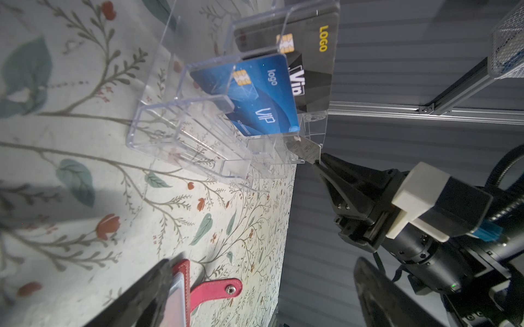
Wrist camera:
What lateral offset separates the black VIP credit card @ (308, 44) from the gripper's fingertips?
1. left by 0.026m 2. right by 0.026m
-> 2
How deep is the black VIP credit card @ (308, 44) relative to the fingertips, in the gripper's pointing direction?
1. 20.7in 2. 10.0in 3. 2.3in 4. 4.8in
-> 3
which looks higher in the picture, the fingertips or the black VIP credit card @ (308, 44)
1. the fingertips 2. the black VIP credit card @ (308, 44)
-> 2
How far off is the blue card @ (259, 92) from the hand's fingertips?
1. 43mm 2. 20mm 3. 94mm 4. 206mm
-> 3
